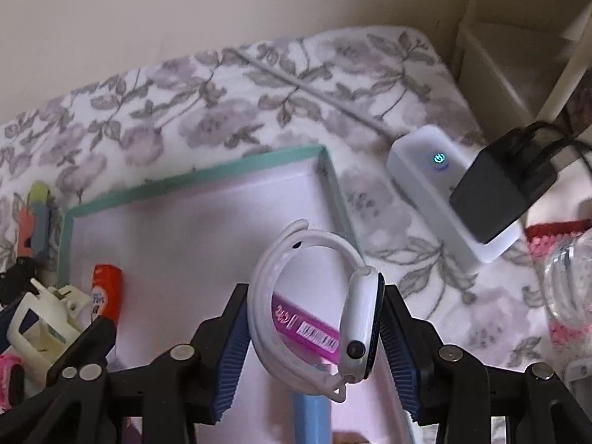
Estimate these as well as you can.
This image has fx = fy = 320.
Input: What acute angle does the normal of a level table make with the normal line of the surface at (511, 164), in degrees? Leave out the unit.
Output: 15
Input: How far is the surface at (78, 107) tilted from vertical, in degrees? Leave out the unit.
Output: 90
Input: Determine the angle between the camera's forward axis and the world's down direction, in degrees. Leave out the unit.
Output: 25
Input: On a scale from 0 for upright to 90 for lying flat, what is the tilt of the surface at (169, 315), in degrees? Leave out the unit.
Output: 90
